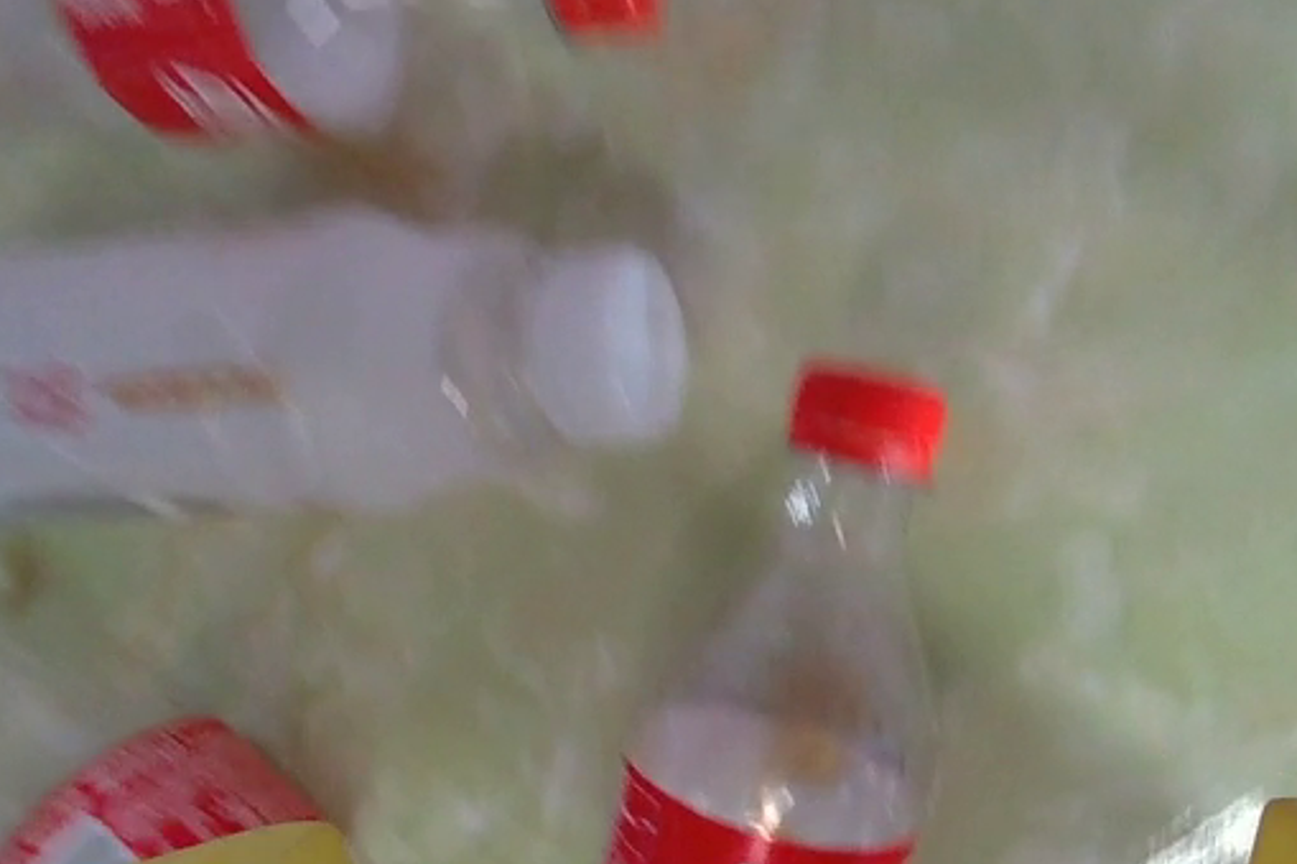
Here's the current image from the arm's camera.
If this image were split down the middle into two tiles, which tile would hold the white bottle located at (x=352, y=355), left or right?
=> left
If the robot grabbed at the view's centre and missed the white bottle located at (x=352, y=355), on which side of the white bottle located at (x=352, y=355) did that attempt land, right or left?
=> right
